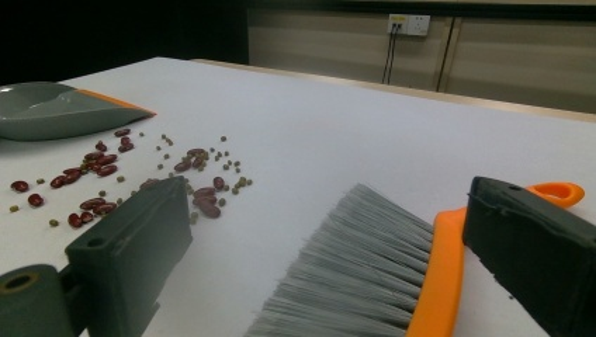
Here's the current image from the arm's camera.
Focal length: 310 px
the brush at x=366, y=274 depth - 16.6 cm
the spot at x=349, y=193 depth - 23.2 cm
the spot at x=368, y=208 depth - 21.5 cm
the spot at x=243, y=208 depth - 21.8 cm
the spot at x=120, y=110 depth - 33.7 cm
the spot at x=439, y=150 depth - 28.5 cm
